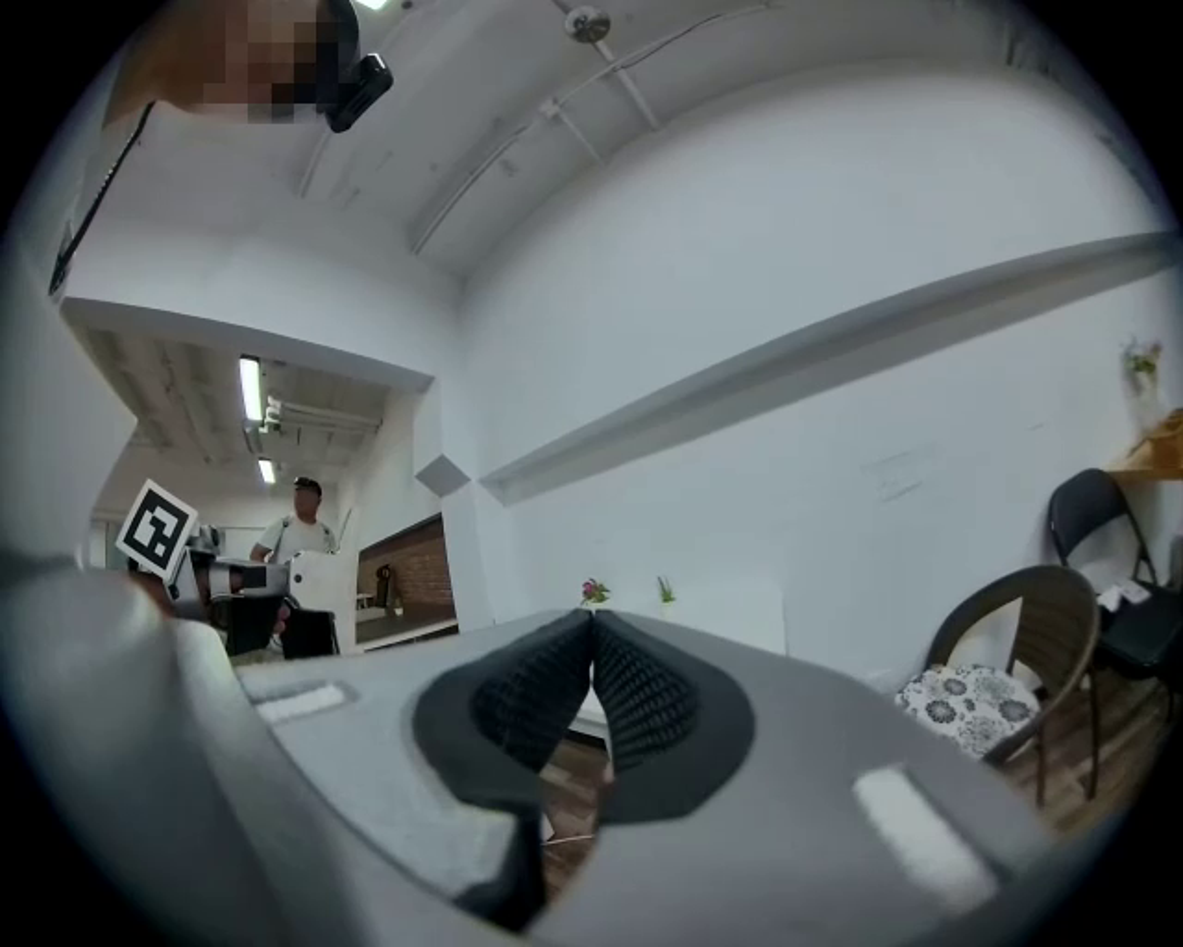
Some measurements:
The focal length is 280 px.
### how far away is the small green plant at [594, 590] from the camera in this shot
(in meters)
1.025

